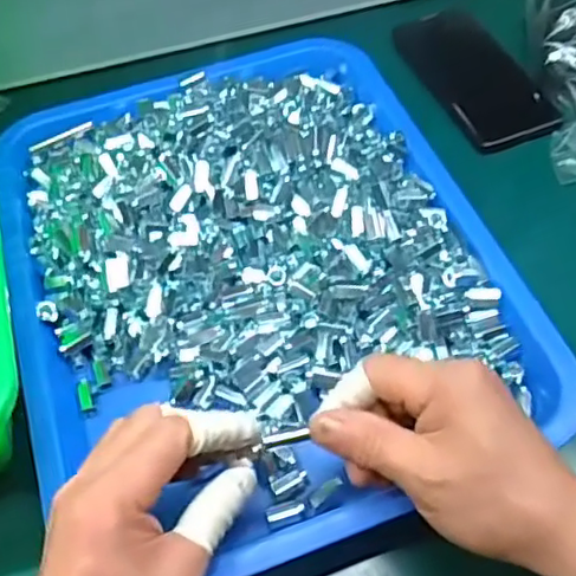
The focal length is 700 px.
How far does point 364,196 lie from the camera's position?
0.467 meters

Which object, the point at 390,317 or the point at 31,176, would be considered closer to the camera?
the point at 390,317

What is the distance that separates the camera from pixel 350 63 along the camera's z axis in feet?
1.871

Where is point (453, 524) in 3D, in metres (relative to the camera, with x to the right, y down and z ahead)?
(0.073, 0.104, 0.305)

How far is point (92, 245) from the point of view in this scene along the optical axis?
469 mm

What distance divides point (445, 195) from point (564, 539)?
251mm

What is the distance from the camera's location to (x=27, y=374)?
0.420 meters

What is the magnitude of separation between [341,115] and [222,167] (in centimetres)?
10.9

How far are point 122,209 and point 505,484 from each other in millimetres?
308

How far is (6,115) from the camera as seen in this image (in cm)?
61.0

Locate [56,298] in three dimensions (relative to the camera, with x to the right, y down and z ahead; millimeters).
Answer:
(-149, 7, 458)

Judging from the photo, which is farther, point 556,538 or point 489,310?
point 489,310

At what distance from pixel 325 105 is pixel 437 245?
0.544 ft

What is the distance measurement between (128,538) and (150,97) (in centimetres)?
36.1

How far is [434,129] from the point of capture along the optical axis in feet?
2.382

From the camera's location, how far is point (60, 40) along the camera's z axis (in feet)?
1.982

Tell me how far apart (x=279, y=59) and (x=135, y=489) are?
0.389 metres

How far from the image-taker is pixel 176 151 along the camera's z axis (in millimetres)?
508

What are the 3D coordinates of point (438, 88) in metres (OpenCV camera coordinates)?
(0.126, -0.167, 0.586)

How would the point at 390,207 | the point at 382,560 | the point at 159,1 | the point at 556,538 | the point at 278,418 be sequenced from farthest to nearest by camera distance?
the point at 159,1 → the point at 390,207 → the point at 278,418 → the point at 382,560 → the point at 556,538

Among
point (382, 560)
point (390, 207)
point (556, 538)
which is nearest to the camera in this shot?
point (556, 538)

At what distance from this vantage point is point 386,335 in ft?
1.455

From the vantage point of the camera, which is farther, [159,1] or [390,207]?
[159,1]
